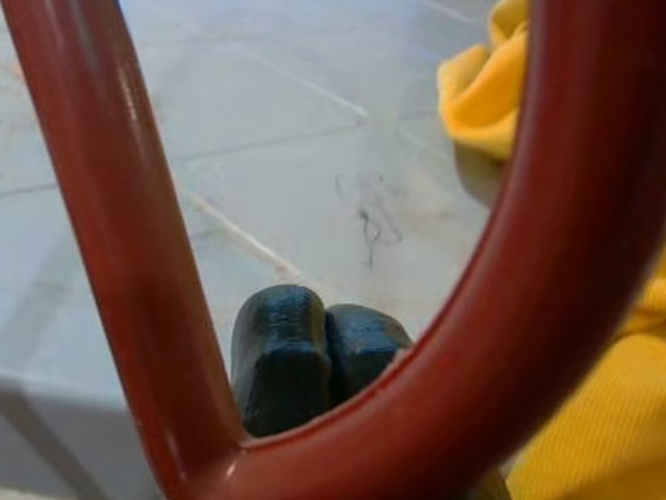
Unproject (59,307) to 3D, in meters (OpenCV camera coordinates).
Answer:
(-0.068, 0.014, 0.151)

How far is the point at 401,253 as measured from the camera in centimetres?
20.2

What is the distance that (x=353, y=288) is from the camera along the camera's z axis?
0.596 ft

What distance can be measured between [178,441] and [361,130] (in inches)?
9.01

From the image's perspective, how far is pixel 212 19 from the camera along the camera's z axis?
1.227ft

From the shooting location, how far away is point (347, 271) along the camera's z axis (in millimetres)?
188

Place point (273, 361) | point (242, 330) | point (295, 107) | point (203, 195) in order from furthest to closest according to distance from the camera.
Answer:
point (295, 107)
point (203, 195)
point (242, 330)
point (273, 361)

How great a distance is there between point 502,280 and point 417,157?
216 mm

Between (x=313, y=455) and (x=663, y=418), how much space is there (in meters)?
0.10

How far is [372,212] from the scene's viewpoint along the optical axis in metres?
0.22

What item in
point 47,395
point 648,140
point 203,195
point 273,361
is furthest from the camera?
point 203,195

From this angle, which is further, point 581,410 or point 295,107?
point 295,107

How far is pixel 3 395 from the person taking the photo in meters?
0.13

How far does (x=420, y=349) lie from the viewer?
0.06m

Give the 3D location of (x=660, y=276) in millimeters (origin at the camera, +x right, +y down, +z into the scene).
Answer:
(80, 7, 160)

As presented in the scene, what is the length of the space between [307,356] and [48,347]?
89mm

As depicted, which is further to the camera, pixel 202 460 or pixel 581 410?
pixel 581 410

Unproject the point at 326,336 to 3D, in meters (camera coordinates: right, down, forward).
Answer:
(-0.001, 0.012, 0.086)

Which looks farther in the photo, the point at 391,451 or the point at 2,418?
the point at 2,418

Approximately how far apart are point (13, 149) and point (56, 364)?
4.41 inches

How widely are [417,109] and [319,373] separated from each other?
25.1 cm

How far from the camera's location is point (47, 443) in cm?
13.3

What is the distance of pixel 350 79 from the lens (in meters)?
0.33
